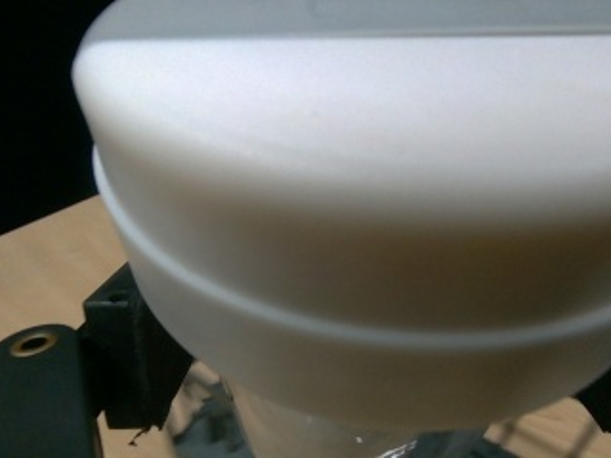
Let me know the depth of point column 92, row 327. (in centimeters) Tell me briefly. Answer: In this image, the depth of point column 92, row 327 is roughly 7.1 centimeters.
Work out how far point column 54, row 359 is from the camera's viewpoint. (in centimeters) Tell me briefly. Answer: The z-distance from the camera to point column 54, row 359 is 6.2 centimeters.
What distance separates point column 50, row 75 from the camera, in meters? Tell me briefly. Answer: From the lens, point column 50, row 75 is about 0.623 meters away.
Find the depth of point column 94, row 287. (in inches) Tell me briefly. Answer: Point column 94, row 287 has a depth from the camera of 14.9 inches.
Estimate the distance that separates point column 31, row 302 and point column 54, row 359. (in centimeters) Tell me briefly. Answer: The distance from point column 31, row 302 to point column 54, row 359 is 36.4 centimeters.
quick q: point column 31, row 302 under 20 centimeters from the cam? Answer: No.
